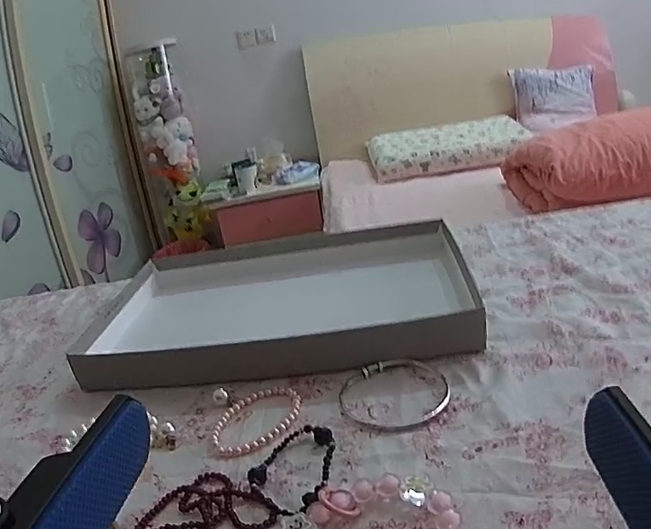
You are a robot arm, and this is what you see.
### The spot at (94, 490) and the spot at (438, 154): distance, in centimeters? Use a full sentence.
Measured in 3D, the distance from the spot at (94, 490) to the spot at (438, 154) is 197.1 centimeters.

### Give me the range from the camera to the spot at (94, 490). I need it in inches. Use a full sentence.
The spot at (94, 490) lies at roughly 3.4 inches from the camera.

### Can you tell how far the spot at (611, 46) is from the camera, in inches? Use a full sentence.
The range from the camera to the spot at (611, 46) is 88.1 inches.

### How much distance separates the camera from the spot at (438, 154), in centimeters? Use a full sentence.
The depth of the spot at (438, 154) is 194.2 centimeters.

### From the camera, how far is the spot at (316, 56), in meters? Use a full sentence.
The spot at (316, 56) lies at roughly 2.232 meters from the camera.

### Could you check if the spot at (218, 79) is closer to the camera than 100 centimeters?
No

